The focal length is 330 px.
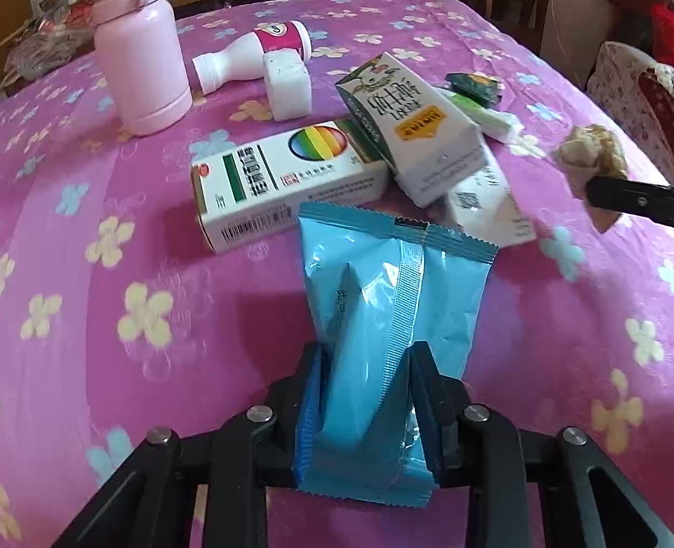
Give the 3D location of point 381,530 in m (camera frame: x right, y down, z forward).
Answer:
(0.016, 0.106, 0.107)

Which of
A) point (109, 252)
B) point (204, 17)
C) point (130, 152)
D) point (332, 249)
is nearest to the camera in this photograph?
point (332, 249)

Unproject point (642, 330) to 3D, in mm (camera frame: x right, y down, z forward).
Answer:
(200, 39, 148)

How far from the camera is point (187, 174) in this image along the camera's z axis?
207 millimetres

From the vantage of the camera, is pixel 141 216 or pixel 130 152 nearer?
pixel 141 216

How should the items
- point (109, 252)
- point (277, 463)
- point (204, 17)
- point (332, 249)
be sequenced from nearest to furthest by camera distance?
point (277, 463) < point (332, 249) < point (109, 252) < point (204, 17)

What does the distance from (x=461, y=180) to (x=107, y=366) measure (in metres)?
0.21

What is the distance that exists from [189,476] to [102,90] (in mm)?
452

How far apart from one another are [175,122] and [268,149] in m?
0.13

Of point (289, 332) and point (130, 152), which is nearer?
point (289, 332)

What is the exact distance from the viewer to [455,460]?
0.209 feet

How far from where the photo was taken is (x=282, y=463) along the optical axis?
0.07 m

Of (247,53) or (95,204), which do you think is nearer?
(95,204)

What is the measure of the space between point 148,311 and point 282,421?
0.12m

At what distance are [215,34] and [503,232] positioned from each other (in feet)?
1.53

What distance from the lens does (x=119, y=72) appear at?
0.583ft

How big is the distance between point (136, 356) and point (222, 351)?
4.9 centimetres

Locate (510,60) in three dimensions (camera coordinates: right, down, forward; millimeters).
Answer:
(236, -299, 347)

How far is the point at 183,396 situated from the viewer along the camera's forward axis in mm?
135

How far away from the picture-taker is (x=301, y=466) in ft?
0.23

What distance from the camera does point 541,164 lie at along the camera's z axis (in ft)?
0.73

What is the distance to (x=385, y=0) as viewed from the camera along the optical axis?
18.83 inches

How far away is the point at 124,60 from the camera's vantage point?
170 millimetres
